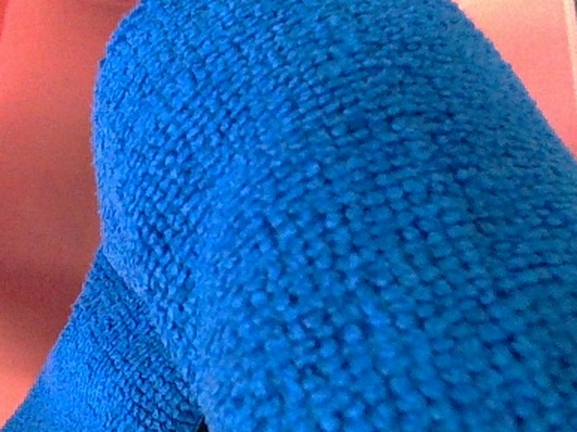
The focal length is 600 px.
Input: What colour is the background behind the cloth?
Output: The background is a reddish-pink colour.
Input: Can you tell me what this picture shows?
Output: It shows a close-up of a folded, textured blue cloth in front of a reddish-pink background.
Input: What's the depth of pixel (169, 324) in this frame in cm?
Output: Roughly 7.4 cm
Input: Which is the more faraway one, pixel (54, 90) or pixel (154, 294)?
Output: Pixel (54, 90)
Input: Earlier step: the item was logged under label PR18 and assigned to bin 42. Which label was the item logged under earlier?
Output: Label PR18.
Input: How far is the bright blue towel at (374, 249) from me, looking through this camera in cm?
Output: Roughly 6.4 cm
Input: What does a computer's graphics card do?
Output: A graphics card processes and produces the images that appear on the screen.
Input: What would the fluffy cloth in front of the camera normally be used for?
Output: A cloth like that is normally used for wiping, cleaning or drying things.
